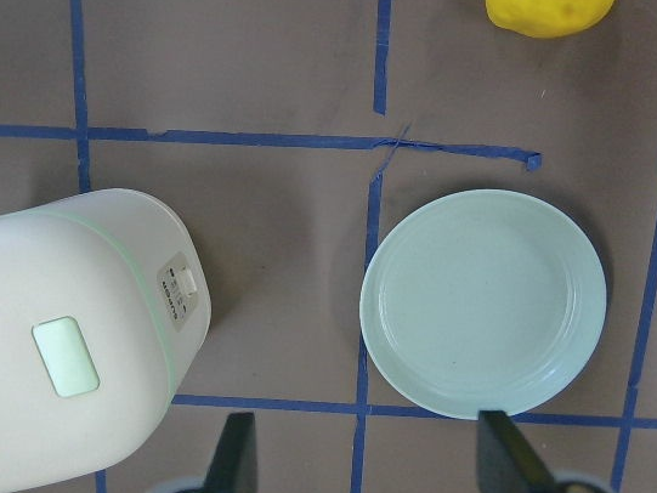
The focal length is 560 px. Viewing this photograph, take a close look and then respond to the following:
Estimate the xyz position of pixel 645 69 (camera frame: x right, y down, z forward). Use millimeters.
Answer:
(246, -137, 430)

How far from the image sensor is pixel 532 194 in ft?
1.50

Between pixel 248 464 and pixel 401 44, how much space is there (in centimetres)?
37.3

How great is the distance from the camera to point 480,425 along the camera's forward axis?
15.0cm

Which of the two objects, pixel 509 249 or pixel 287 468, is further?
pixel 287 468

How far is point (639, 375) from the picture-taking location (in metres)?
0.49

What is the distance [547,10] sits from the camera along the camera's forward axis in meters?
0.38

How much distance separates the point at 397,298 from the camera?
1.537ft

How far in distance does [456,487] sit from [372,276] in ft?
0.75

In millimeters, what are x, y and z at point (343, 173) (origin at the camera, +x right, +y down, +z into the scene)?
(12, -60, 460)

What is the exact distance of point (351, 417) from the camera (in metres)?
0.51

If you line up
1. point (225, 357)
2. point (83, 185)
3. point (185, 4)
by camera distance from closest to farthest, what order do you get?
point (185, 4) → point (83, 185) → point (225, 357)

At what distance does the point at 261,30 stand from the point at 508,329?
0.32m

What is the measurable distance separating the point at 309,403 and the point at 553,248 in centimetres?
25.1

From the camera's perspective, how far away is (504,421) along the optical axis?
0.15 metres

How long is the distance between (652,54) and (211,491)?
46.0cm

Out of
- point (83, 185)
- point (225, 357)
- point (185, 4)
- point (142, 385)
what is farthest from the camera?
point (225, 357)

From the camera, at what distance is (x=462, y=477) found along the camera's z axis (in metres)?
0.52

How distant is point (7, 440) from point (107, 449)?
0.06 metres

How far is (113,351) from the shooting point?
0.31m

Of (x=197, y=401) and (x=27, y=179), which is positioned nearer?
(x=27, y=179)

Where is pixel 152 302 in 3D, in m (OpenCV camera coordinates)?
(-0.105, 0.034, 0.335)
